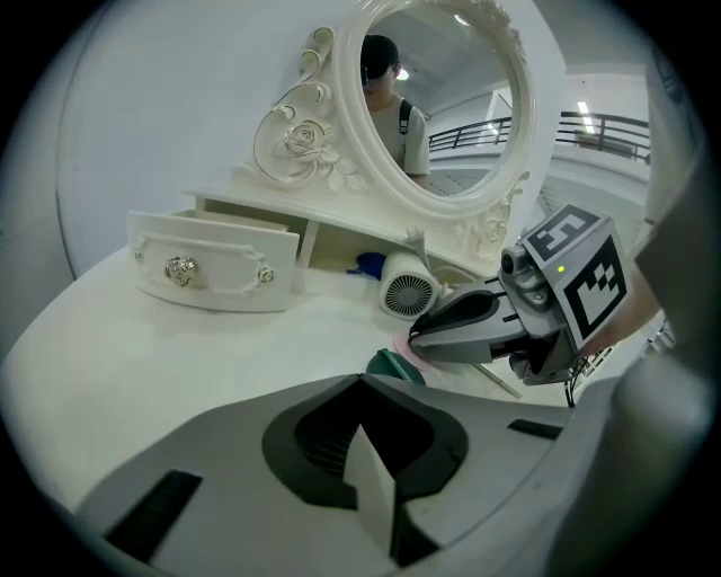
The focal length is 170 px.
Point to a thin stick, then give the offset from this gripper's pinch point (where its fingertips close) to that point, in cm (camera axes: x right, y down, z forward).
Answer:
(496,378), offset (16.6, 6.2, 5.8)

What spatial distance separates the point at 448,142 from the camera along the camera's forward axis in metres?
3.27

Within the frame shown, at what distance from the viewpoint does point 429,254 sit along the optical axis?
10.29 inches

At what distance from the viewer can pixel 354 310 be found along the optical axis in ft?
0.67

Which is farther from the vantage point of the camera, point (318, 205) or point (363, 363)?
point (318, 205)

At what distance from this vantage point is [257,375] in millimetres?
99

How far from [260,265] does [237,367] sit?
0.261 feet

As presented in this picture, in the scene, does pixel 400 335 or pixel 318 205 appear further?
pixel 318 205

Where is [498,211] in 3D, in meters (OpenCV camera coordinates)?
(0.382, -0.212, 0.370)

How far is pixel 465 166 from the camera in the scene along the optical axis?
2850 mm

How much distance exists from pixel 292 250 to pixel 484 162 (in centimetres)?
410.9

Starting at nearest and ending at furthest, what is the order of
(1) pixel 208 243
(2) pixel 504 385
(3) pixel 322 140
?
(1) pixel 208 243, (2) pixel 504 385, (3) pixel 322 140

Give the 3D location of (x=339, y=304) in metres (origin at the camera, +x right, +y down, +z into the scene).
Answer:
(-0.024, 0.021, 0.202)

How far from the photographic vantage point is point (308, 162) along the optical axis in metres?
0.24

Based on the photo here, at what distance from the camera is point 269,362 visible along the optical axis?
111 mm

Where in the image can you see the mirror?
(439, 103)

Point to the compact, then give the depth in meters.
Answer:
(394, 366), 0.136 meters

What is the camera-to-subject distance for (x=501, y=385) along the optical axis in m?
0.16

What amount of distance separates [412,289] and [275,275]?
5.86 inches

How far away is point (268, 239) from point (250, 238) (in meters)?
0.01

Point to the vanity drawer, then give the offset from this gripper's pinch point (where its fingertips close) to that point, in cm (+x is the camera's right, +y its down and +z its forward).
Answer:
(215,260), offset (-11.9, -7.4, -0.2)
